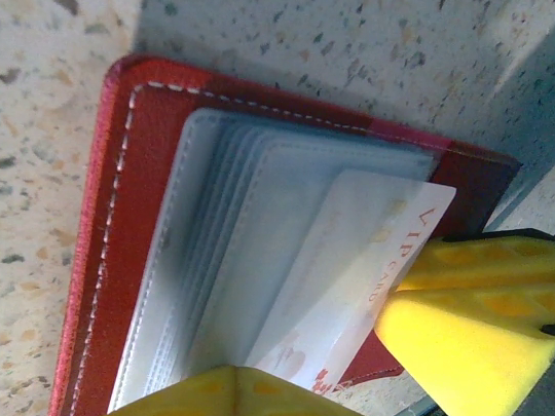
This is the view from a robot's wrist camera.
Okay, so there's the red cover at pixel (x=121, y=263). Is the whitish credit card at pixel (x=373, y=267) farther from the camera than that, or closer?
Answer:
Farther.
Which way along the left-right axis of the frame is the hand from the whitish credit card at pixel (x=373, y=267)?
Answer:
Left.
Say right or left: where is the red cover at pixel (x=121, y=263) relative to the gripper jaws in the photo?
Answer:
Left.
